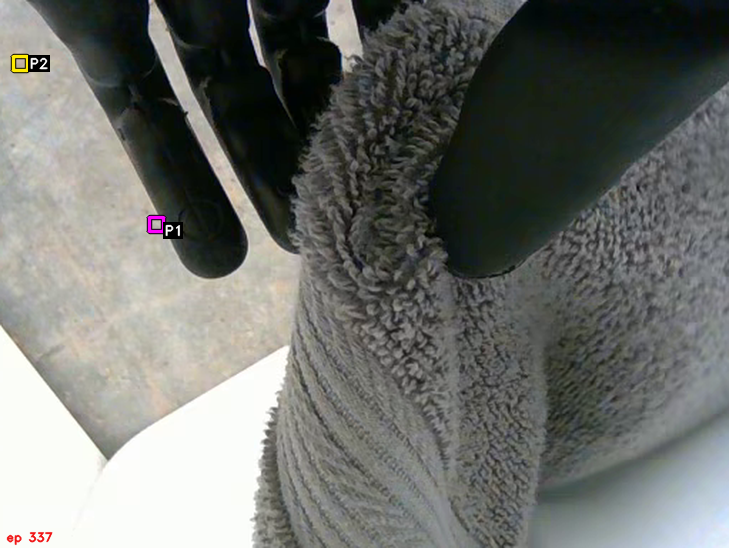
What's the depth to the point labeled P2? 57.1 centimeters
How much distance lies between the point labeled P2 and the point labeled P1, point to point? 21.1 centimeters
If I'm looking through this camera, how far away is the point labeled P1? 63.2 centimeters
